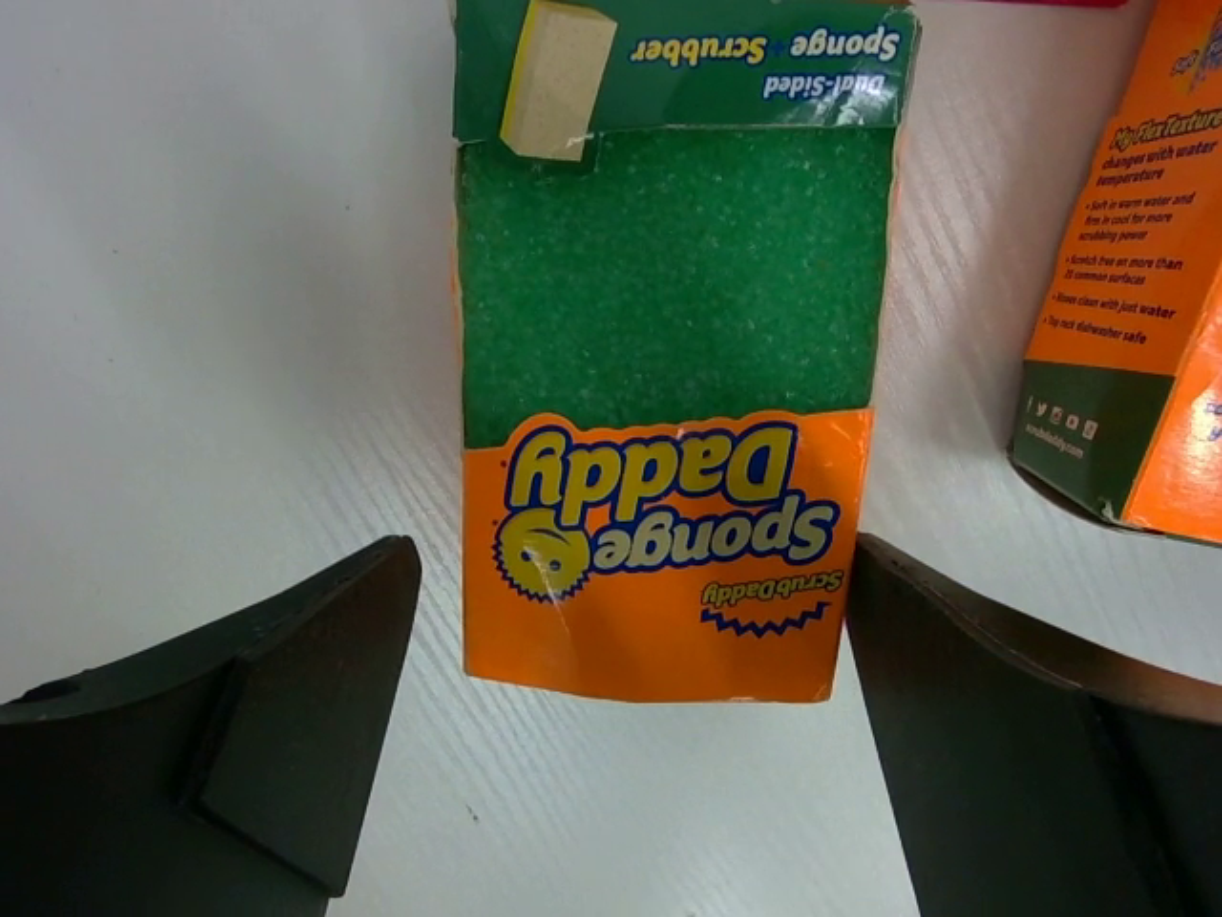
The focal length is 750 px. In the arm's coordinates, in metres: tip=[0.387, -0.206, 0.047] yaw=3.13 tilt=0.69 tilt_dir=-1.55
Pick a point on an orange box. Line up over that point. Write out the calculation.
Orange box: at (1117, 430)
Spot straight below the gripper: (625, 555)
Gap right in the picture: about 0.087 m
Gap up in the picture: about 0.027 m
Picture right, in the arm's axes = (cos(yaw), sin(yaw)) = (cos(3.13), sin(3.13)) = (-1.000, 0.012)
Picture up, in the arm's axes = (-sin(yaw), cos(yaw)) = (-0.012, -1.000)
Move = gap right * picture right + gap up * picture up = 0.087 * (-1.000, 0.012) + 0.027 * (-0.012, -1.000) = (-0.087, -0.026) m
Goal = tip + move = (0.387, -0.206) + (-0.087, -0.026) = (0.300, -0.232) m
Distance to move = sqrt((-0.087)^2 + (-0.026)^2) = 0.091 m
Already lined up (within 0.02 m)? 0.091 >= 0.02, so no
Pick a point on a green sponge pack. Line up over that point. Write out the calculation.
Green sponge pack: at (676, 170)
Spot straight below the gripper: (625, 555)
Gap right in the picture: about 0.009 m
Gap up in the picture: about 0.068 m
Picture right, in the arm's axes = (cos(yaw), sin(yaw)) = (cos(3.13), sin(3.13)) = (-1.000, 0.012)
Picture up, in the arm's axes = (-sin(yaw), cos(yaw)) = (-0.012, -1.000)
Move = gap right * picture right + gap up * picture up = 0.009 * (-1.000, 0.012) + 0.068 * (-0.012, -1.000) = (-0.010, -0.068) m
Goal = tip + move = (0.387, -0.206) + (-0.010, -0.068) = (0.377, -0.274) m
Distance to move = sqrt((-0.010)^2 + (-0.068)^2) = 0.069 m
Already lined up (within 0.02 m)? 0.069 >= 0.02, so no
